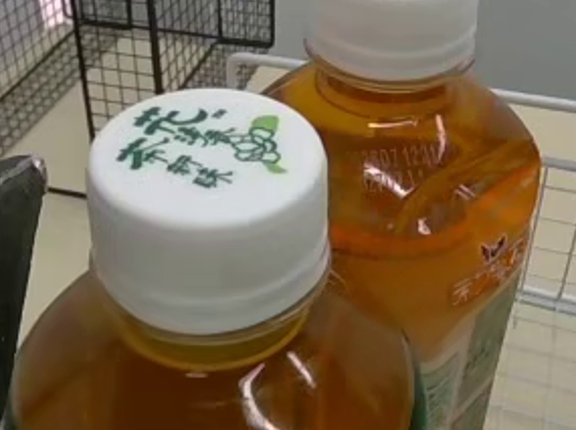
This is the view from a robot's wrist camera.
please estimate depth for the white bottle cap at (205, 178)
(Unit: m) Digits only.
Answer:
0.089
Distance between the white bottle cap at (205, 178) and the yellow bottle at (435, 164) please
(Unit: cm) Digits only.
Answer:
7.2
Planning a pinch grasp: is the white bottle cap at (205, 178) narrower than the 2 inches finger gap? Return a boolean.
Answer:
True
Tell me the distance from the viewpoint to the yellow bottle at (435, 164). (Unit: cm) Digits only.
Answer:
15.0
